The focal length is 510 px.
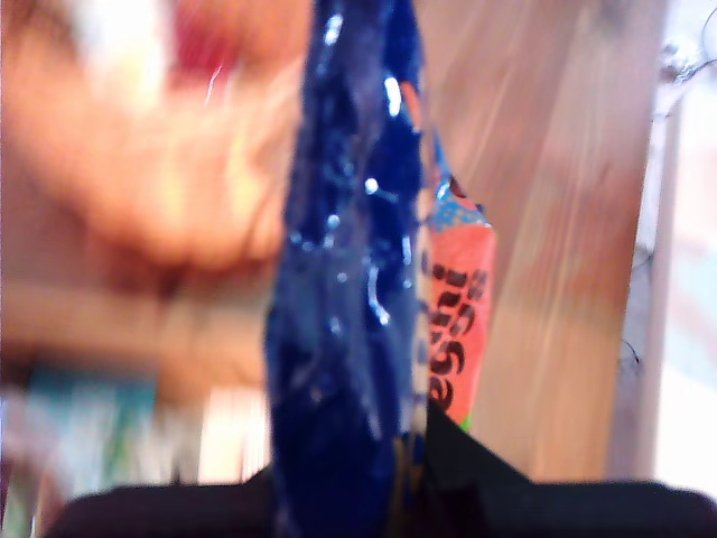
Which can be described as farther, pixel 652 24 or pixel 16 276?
pixel 652 24

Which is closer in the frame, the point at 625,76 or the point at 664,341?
the point at 664,341

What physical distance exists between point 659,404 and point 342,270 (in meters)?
0.32

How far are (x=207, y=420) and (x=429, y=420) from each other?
21.0cm

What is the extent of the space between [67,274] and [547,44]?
44.2 centimetres

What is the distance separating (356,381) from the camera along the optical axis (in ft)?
0.22

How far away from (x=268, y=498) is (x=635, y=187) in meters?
0.43

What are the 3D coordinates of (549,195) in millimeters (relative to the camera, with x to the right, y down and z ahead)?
(141, -61, 392)

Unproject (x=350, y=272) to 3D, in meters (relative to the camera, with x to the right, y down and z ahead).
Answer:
(-0.002, 0.000, 0.073)

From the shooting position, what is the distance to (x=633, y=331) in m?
0.35

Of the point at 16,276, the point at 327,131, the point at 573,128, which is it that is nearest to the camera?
the point at 327,131

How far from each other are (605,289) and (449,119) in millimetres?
179

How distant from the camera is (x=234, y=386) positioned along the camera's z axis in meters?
0.29

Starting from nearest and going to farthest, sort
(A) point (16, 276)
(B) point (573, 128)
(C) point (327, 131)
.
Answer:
(C) point (327, 131) < (A) point (16, 276) < (B) point (573, 128)

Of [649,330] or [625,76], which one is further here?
[625,76]

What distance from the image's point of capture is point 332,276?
0.07 metres

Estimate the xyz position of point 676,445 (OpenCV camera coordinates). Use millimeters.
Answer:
(188, 104, 309)

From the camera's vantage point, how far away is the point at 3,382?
0.27 metres

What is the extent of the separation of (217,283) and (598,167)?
312 millimetres

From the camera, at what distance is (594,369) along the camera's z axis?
1.083 ft

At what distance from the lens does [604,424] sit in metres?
0.31

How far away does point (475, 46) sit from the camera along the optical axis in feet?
1.50

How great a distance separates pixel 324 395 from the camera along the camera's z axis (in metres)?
0.07
